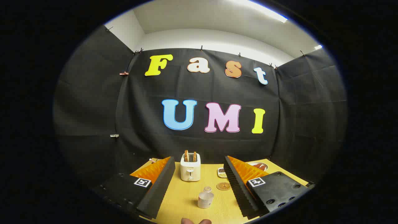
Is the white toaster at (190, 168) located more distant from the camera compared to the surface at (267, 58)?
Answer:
no
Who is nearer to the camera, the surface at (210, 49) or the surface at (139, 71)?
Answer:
the surface at (139, 71)
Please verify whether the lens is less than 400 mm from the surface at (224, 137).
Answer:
no
